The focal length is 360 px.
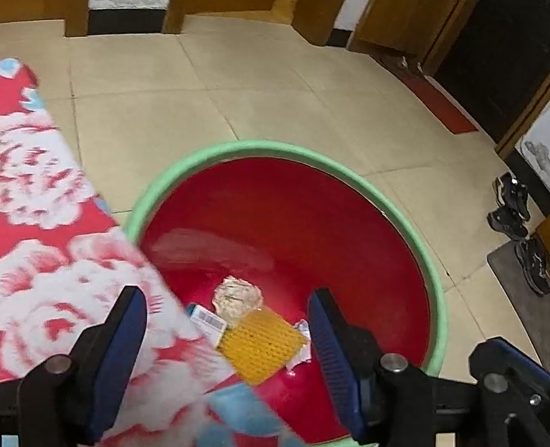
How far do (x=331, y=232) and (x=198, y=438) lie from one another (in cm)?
25.4

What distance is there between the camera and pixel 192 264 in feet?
1.297

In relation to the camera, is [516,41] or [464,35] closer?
[516,41]

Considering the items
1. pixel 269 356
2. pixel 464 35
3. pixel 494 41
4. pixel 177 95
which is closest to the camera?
pixel 269 356

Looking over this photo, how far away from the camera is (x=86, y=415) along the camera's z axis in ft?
0.200

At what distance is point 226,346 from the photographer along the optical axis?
0.417 meters

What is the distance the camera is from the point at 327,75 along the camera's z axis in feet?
5.603

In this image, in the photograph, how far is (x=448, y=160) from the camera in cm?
163.9

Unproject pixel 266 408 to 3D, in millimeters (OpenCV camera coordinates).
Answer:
(-2, 89, 157)

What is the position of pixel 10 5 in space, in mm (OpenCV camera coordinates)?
(-1179, -991, 1080)

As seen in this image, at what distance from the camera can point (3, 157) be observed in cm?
18.2

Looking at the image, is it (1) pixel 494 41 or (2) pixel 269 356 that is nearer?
(2) pixel 269 356

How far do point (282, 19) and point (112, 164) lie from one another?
1680 mm

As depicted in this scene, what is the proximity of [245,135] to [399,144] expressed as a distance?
757mm

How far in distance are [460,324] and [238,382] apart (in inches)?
42.36

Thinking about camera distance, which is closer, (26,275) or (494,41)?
(26,275)

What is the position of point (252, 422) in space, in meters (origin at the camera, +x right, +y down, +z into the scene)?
(-0.008, 0.093, 0.150)

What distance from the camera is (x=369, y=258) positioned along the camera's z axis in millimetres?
340

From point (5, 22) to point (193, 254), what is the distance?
1.687 m

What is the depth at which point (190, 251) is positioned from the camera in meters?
0.364

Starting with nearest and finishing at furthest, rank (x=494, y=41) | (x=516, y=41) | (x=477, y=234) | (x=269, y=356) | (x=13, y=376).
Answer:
(x=13, y=376), (x=269, y=356), (x=477, y=234), (x=516, y=41), (x=494, y=41)

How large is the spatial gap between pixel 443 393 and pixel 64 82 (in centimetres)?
134.4

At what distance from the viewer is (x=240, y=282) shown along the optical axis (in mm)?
457
